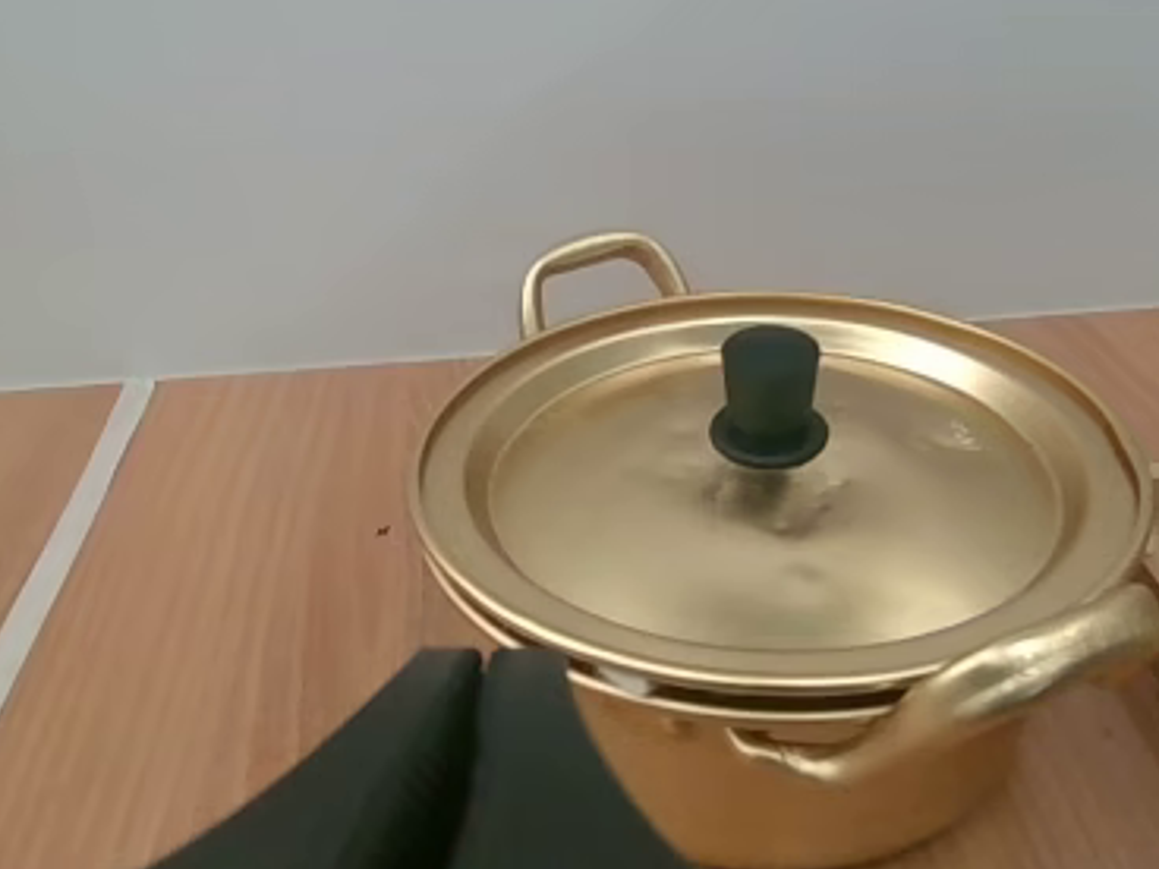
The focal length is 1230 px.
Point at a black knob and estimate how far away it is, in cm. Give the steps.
Position in the image: (770, 429)
Edge pixels: (770, 325), (770, 467)
Size in pixels = 467 - 325 = 142 px
Physical size ≈ 3.2 cm
Distance = focal length × physical size / size in pixels = 1230 × 3.2 / 142 = 27.7 cm
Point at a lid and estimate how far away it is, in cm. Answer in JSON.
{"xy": [700, 492], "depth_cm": 27.7}
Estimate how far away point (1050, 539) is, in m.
0.264
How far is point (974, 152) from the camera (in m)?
0.475
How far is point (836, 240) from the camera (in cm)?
48.9
